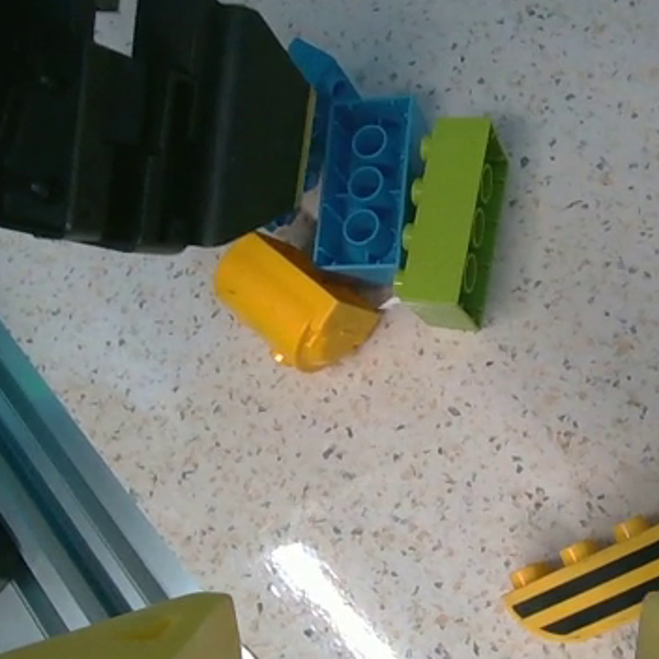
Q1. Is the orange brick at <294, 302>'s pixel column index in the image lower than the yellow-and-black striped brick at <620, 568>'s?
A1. yes

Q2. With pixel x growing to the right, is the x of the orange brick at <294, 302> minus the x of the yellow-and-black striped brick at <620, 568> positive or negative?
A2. negative

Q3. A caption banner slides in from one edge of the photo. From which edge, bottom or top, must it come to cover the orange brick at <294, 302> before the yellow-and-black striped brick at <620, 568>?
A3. top

